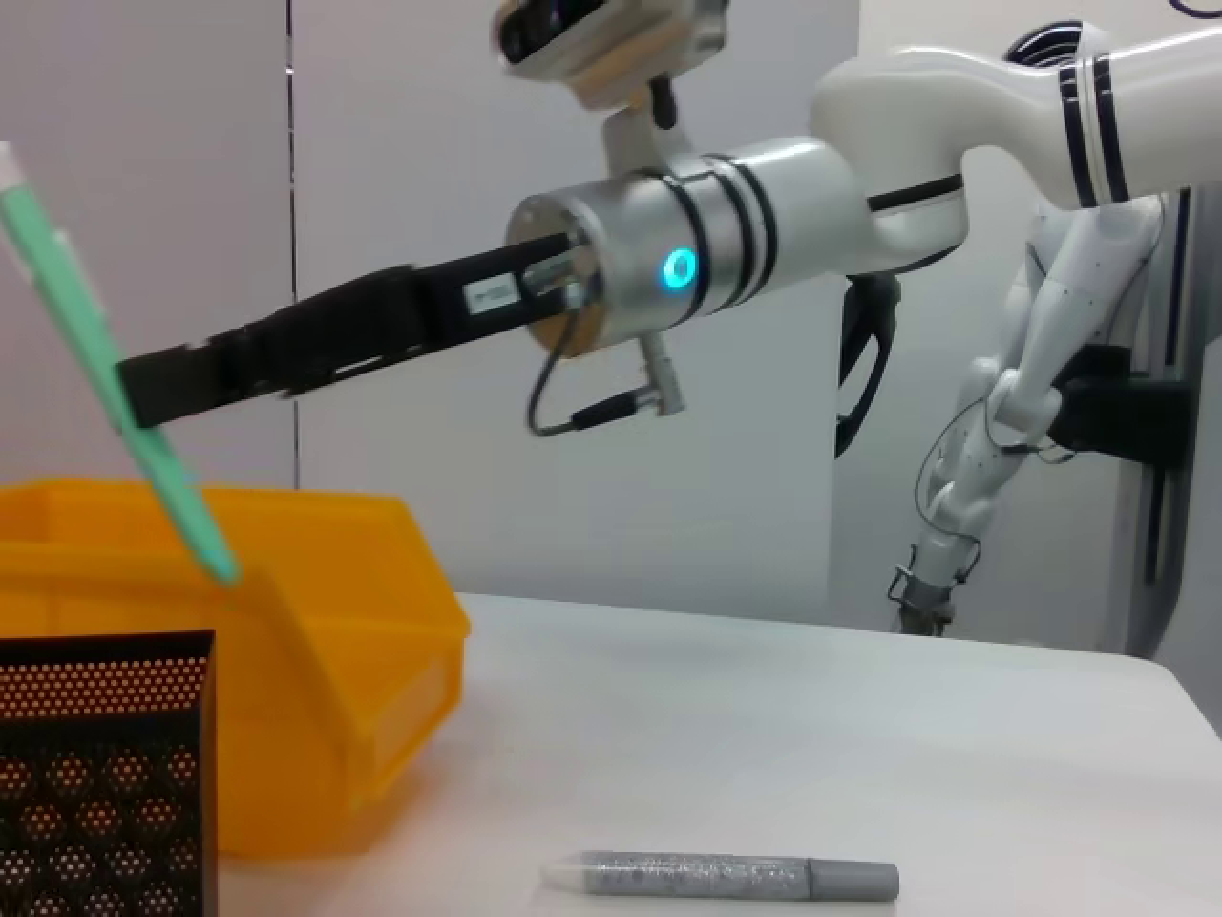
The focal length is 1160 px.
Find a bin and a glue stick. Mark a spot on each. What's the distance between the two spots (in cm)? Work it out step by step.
Bin: pixel (308, 648), depth ≈ 41.8 cm
Glue stick: pixel (726, 879), depth ≈ 42.0 cm
Gap across the image ≈ 17.1 cm
Depth gap = 42.0 − 41.8 = 0.2 cm
Distance = √(gap across the image² + depth gap²) = √(17.1² + 0.2²) = 17.1 cm
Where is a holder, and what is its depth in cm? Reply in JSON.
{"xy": [96, 767], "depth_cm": 30.1}
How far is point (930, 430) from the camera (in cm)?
249.0
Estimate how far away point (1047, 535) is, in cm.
240.3
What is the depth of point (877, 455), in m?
2.520
